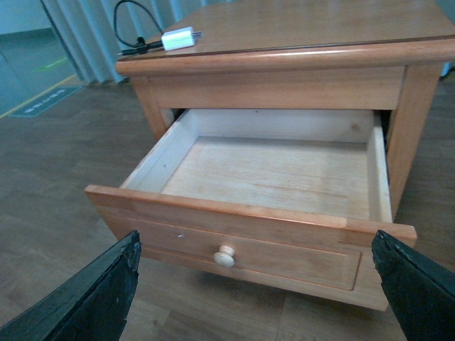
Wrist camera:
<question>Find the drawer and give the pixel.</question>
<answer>(248, 237)</answer>
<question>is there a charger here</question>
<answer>yes</answer>
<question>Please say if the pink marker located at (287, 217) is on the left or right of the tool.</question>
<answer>I can't find the pink marker in this picture.</answer>
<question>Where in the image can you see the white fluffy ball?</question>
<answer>I can't find the white fluffy ball in this picture.</answer>
